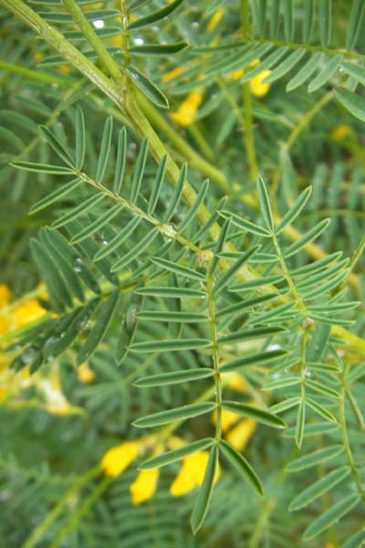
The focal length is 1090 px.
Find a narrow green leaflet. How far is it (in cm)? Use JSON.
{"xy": [204, 491], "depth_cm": 19.9}
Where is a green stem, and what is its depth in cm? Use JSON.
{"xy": [215, 354], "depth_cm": 20.9}
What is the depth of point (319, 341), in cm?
22.8
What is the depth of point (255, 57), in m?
0.25
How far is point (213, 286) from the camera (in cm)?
21.7
